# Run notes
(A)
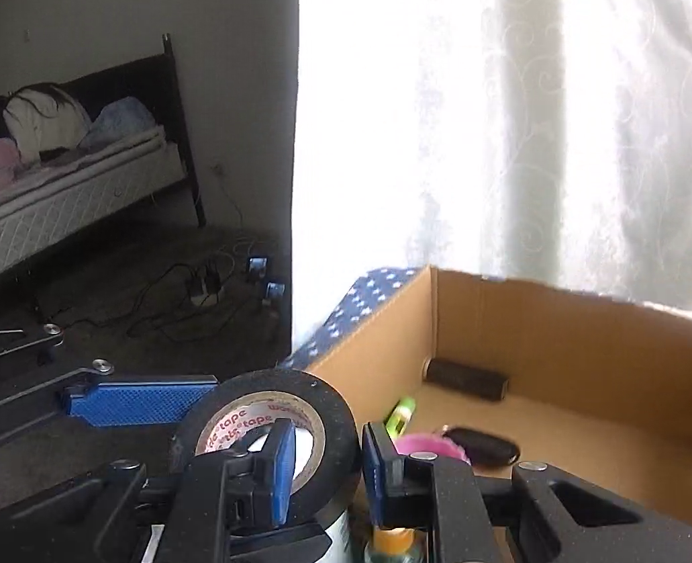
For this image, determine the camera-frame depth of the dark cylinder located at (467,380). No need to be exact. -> About 17 inches
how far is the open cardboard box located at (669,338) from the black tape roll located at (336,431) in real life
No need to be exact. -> About 12 inches
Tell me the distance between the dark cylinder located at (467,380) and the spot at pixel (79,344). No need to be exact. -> About 58 inches
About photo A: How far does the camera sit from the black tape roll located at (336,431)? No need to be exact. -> About 5 inches
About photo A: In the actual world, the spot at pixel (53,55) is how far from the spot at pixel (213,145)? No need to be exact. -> About 52 inches
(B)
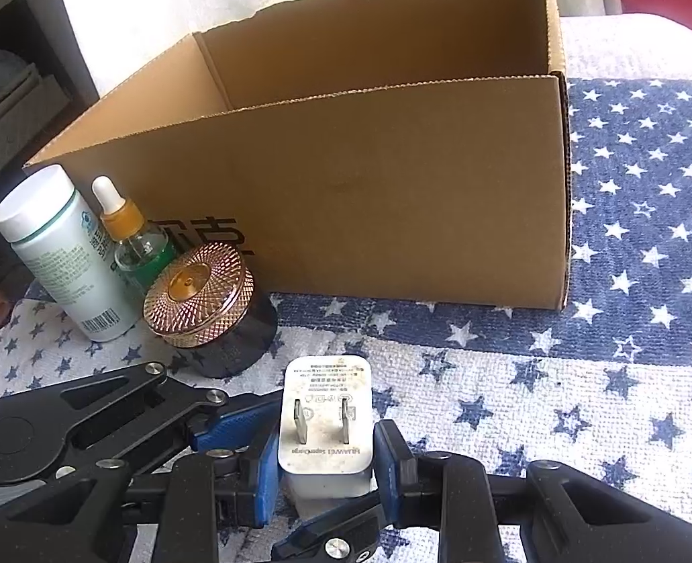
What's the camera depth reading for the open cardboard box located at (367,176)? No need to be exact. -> About 8 inches
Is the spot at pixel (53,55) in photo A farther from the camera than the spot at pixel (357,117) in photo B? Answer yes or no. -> Yes
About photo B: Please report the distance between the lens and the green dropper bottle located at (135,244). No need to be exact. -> About 10 inches
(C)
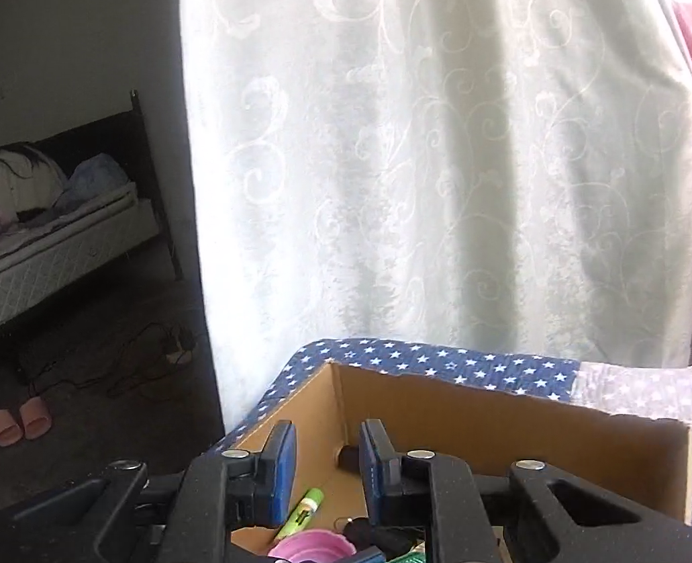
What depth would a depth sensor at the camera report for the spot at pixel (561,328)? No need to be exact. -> About 43 inches
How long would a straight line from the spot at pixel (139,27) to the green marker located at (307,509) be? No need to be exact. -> About 92 inches
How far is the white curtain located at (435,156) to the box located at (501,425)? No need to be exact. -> About 25 inches
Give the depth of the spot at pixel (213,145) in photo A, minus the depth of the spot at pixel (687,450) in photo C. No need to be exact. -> 76 inches
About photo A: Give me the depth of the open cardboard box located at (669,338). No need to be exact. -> About 13 inches
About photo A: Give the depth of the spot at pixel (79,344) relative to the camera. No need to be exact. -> About 59 inches
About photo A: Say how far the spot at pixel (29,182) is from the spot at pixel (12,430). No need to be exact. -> About 76 inches
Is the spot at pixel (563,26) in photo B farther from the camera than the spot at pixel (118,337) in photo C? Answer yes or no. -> No
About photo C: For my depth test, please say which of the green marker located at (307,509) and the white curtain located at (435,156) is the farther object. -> The white curtain
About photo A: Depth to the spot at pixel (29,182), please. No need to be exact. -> About 65 inches
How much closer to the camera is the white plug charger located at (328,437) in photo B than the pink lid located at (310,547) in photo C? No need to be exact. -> 9 inches
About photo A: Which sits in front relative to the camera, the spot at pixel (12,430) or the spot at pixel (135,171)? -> The spot at pixel (12,430)
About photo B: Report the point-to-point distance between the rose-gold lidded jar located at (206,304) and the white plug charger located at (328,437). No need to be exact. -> About 5 inches
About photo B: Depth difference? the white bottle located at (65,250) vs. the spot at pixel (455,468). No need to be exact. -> About 6 inches
